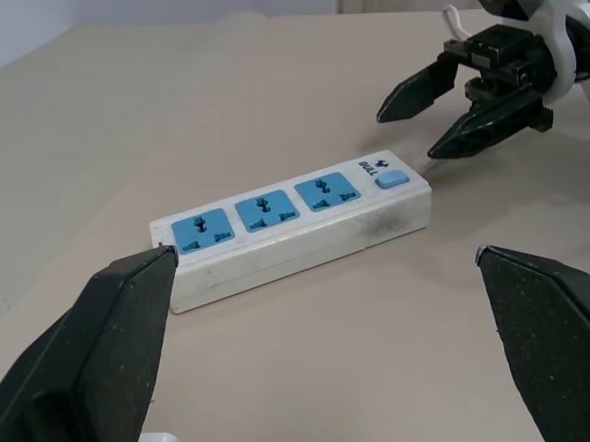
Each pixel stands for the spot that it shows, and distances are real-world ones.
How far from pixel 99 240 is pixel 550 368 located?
33.1cm

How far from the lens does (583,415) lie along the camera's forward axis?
70mm

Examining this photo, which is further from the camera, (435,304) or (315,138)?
(315,138)

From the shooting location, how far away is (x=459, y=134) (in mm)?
296

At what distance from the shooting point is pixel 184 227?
28.8cm

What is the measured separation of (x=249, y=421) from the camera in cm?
21.9

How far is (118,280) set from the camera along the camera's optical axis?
0.248ft

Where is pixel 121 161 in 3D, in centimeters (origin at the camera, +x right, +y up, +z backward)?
(-17.0, 5.8, -43.7)

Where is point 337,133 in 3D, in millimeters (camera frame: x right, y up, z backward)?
(40, 83, -430)

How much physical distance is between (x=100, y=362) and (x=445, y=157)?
0.28 metres

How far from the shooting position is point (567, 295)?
74 mm

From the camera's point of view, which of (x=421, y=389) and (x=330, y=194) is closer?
(x=421, y=389)

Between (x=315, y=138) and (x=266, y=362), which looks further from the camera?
(x=315, y=138)

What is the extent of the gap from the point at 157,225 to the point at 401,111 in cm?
21.0

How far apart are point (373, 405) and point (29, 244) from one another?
0.29 meters

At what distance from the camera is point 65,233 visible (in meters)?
0.36

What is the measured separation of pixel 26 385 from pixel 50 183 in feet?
1.37

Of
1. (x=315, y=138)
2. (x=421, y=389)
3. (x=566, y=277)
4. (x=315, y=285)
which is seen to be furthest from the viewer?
(x=315, y=138)

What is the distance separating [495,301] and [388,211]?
0.20m

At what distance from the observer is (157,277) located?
0.297 ft

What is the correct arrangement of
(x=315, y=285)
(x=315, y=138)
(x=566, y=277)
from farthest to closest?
(x=315, y=138), (x=315, y=285), (x=566, y=277)

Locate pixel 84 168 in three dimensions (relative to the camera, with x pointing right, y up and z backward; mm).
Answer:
(-206, 52, -435)

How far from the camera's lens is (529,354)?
0.09 m
